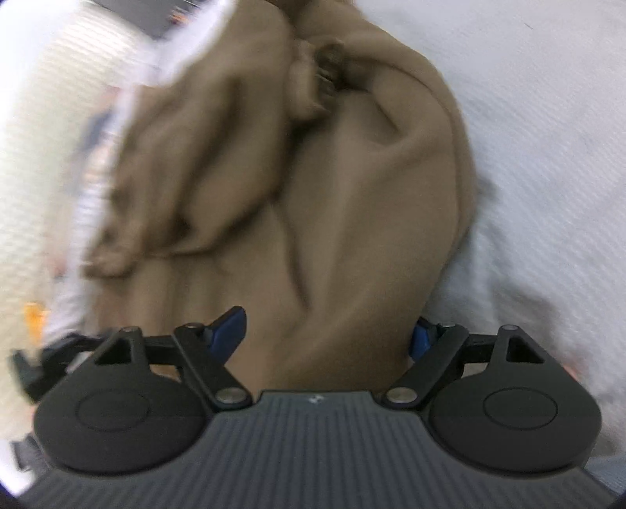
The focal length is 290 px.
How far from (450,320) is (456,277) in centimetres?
2.4

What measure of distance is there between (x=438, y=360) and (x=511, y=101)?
17.5 cm

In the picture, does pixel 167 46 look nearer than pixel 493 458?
No

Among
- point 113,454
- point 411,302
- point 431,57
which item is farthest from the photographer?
point 431,57

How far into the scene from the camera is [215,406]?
5.5 cm

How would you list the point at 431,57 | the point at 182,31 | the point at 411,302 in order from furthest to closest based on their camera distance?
the point at 182,31 > the point at 431,57 > the point at 411,302

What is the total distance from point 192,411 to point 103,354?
41mm

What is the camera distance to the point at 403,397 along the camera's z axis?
58mm

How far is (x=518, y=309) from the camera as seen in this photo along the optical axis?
0.403 ft

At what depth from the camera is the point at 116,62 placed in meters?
0.840

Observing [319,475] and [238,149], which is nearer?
[319,475]

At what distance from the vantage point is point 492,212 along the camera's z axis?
0.141 metres

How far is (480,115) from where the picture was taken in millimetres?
155

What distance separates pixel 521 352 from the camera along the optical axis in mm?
71

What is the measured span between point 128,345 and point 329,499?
0.074 metres

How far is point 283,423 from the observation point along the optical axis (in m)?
0.051

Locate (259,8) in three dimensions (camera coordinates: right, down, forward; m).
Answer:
(-0.057, -0.230, 0.204)

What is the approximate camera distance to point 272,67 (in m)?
0.188

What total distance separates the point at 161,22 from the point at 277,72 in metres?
1.590

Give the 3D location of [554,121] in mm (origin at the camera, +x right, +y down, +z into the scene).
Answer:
(147, -80, 124)

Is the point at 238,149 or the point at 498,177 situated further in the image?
the point at 238,149

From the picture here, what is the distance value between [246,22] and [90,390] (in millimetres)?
290

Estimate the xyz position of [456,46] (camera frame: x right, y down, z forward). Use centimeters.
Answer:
(11.0, -16.3, 17.3)
